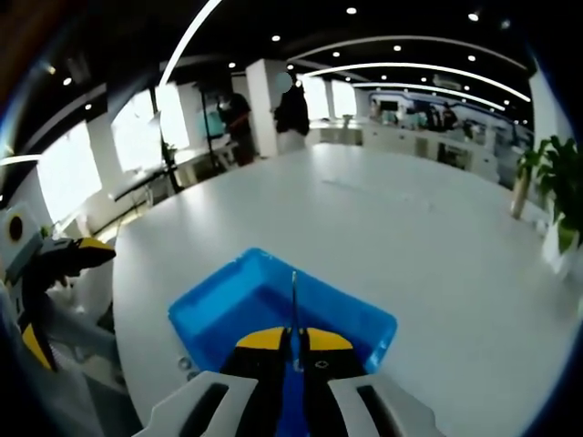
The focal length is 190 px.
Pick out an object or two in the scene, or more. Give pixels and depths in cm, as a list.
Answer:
- blue container (222, 306): 19.3 cm

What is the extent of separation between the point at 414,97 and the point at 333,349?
5665mm

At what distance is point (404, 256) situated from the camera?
0.808 ft

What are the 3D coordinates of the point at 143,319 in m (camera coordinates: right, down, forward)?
(-0.211, 0.121, 0.192)

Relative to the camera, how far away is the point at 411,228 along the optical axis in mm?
299

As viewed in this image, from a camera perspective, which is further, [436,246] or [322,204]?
[322,204]

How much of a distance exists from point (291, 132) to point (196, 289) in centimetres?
179.6

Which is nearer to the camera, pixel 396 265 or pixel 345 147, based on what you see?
pixel 396 265

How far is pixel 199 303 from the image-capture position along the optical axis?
17.1 cm

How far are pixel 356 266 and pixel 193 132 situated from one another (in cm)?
424.3

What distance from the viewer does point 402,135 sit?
182.7 cm

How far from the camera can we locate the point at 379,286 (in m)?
0.212

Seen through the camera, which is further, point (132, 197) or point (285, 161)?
point (132, 197)

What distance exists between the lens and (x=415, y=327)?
156 mm

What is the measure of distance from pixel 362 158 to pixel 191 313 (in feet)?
2.588

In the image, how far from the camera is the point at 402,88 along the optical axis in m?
3.490

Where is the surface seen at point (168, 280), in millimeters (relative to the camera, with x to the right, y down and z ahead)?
(-197, 75, 255)

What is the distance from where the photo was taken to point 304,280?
0.171m
